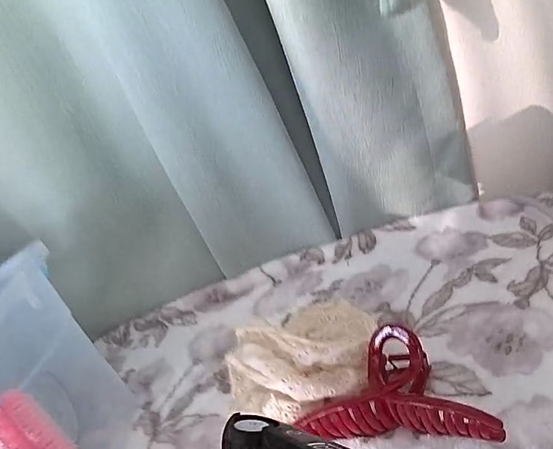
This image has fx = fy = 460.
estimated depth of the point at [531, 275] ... 292 millimetres
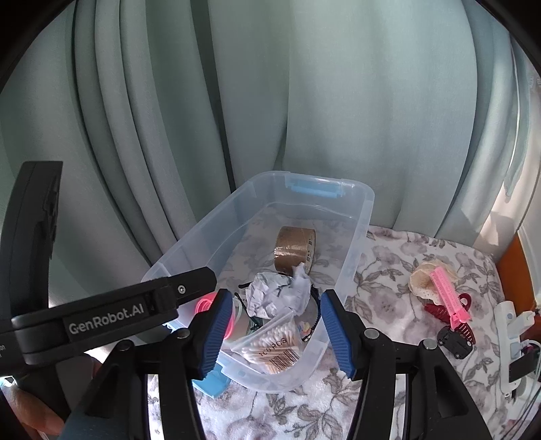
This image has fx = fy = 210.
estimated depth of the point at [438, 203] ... 305 millimetres
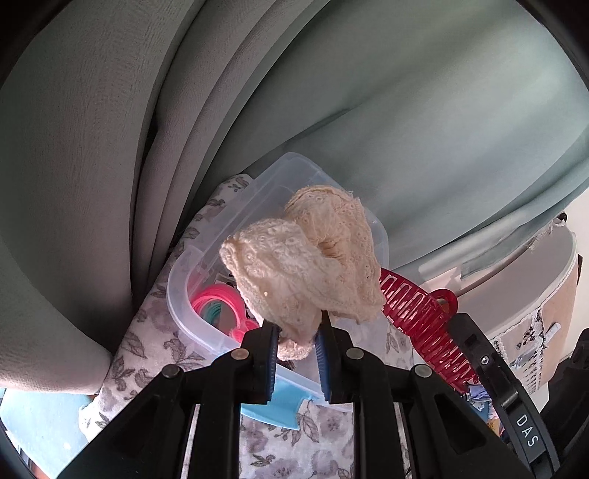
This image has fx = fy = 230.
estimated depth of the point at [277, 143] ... 397 millimetres
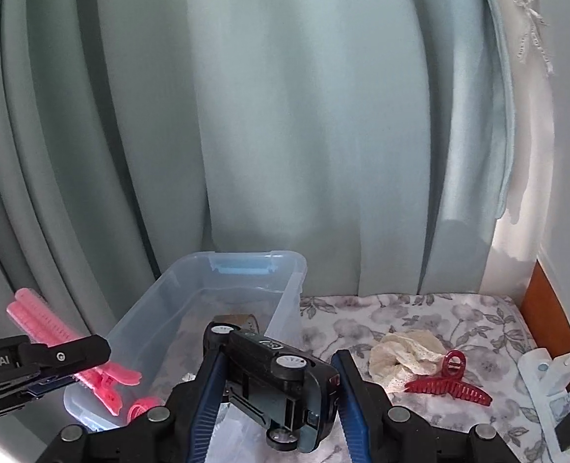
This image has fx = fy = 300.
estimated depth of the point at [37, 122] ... 260 millimetres
